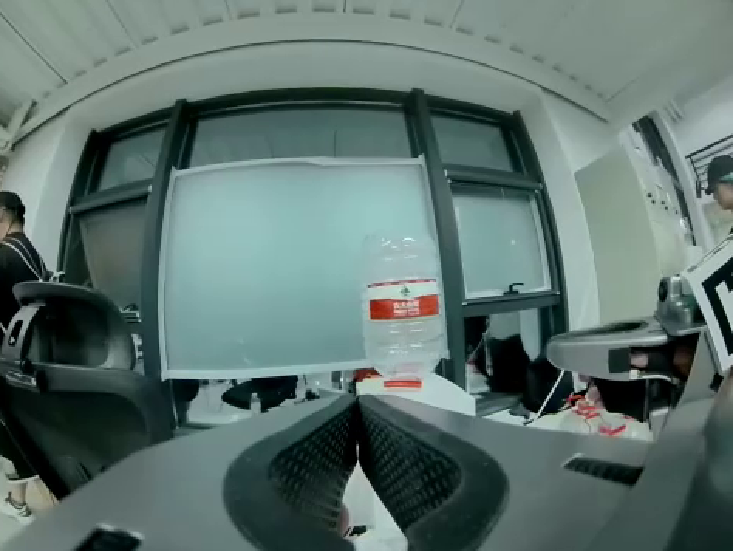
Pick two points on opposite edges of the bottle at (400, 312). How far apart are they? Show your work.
True span ~ 20.4 cm
Opposite edges: (364, 312), (441, 312)
Apparent span = 441 - 364 = 77 px
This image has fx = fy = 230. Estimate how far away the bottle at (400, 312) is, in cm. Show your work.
Distance from the camera = focal length * true span / apparent span = 230 * 20.4 / 77 = 60.9 cm
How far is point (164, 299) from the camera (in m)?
1.089
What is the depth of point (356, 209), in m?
1.251
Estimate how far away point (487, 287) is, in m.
1.238
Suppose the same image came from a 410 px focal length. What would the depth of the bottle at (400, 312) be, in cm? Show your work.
Distance from the camera = focal length * true span / apparent span = 410 * 20.4 / 77 = 108.6 cm
